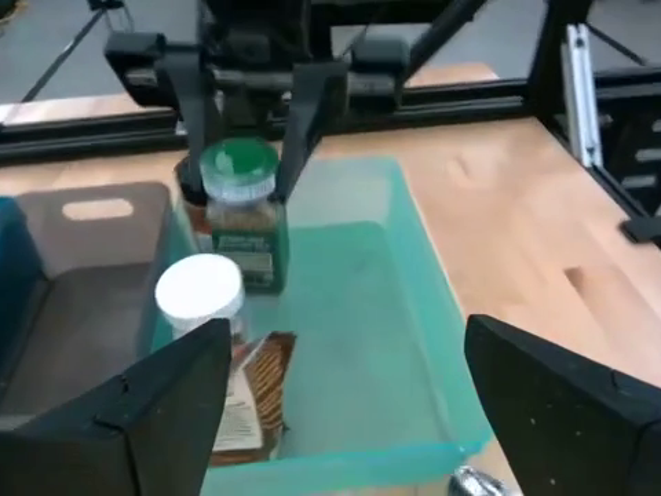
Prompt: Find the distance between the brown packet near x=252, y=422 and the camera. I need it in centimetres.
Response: ~21.0 cm.

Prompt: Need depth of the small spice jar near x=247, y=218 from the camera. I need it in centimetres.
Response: ~24.2 cm.

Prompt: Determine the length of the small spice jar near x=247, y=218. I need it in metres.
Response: ~0.092 m.

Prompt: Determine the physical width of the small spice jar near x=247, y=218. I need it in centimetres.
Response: ~4.2 cm.

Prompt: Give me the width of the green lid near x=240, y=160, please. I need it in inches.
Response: ~1.5 in.

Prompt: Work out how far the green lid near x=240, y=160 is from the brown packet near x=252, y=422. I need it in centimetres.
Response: ~13.1 cm.

